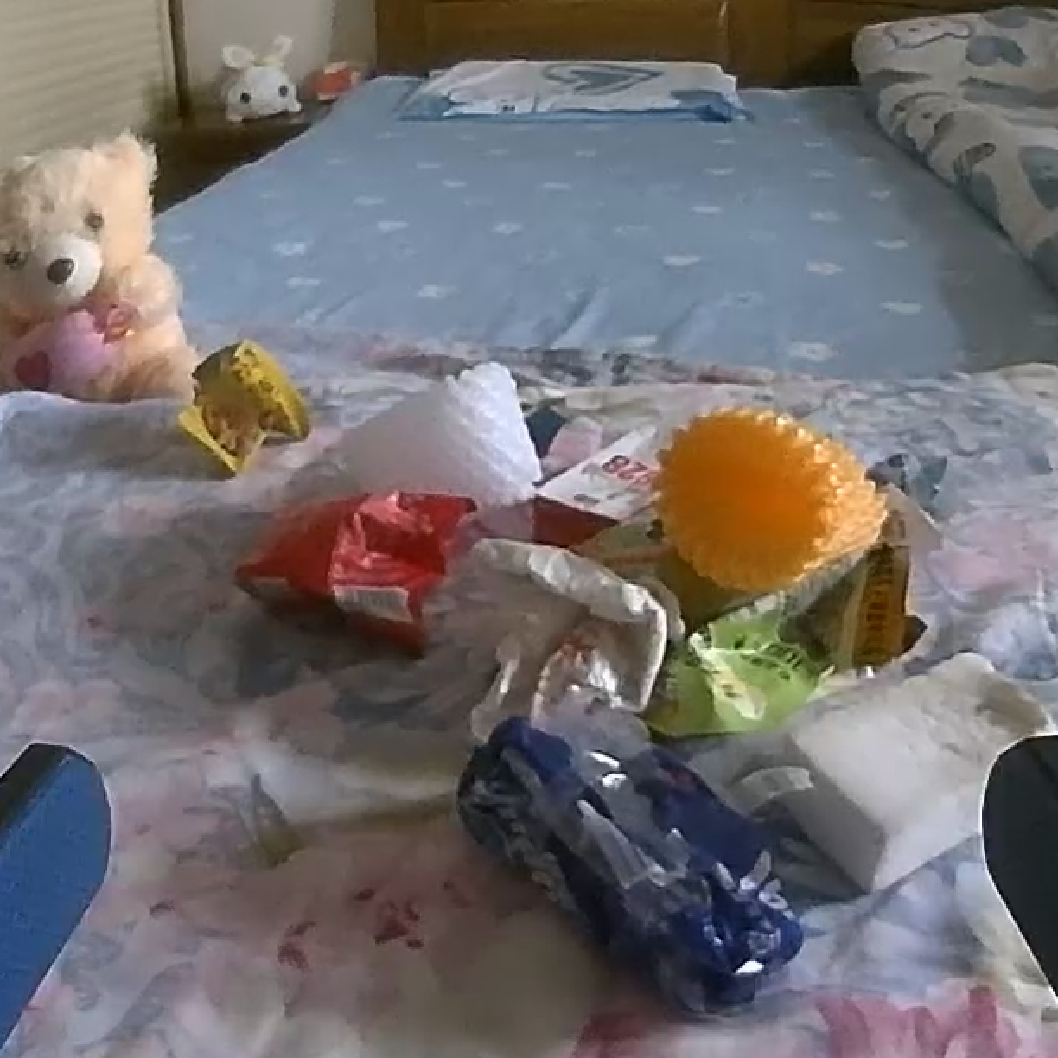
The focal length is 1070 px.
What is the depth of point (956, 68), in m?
1.907
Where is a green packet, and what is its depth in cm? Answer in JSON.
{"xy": [745, 683], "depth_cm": 34.0}
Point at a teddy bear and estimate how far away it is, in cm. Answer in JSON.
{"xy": [71, 277], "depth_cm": 63.5}
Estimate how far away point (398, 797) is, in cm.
32.6
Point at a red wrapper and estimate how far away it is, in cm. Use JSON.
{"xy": [365, 566], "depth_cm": 40.8}
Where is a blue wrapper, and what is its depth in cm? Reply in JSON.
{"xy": [633, 865], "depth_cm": 24.8}
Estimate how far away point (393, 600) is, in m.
0.399
